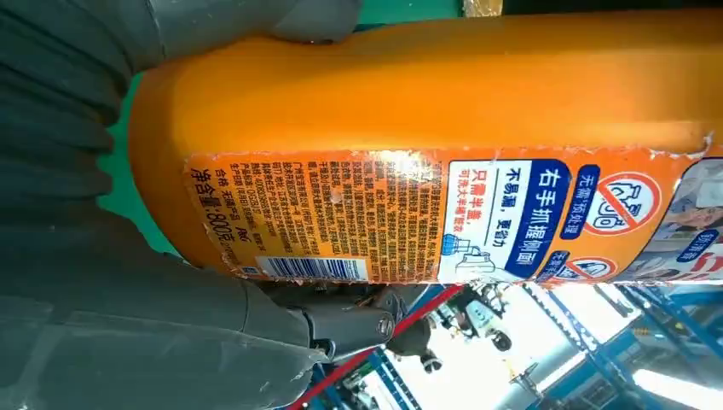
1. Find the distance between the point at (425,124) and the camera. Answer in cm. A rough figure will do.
10
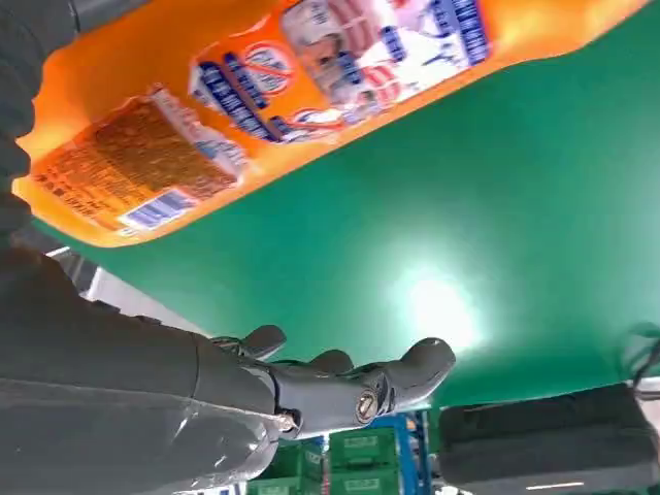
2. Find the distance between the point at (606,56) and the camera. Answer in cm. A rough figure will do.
20
